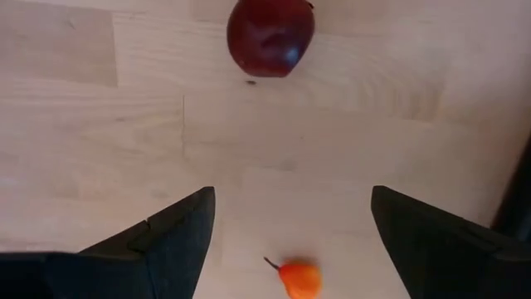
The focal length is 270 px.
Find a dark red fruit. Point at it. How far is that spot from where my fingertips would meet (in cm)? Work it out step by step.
Where the fingertips would meet: at (292, 197), depth ≈ 10.9 cm
Dark red fruit: at (271, 36), depth ≈ 13.7 cm
Forward = object depth - fingertip depth = 13.7 - 10.9 = 2.8 cm
Right of the fingertips ≈ -0.8 cm
Down from the fingertips ≈ -7.7 cm
Distance = √(forward² + right² + down²) = √(2.8² + (-0.8)² + (-7.7)²) = 8.2 cm
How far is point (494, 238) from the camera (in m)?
0.06
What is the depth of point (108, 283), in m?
0.05
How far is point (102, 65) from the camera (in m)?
0.19
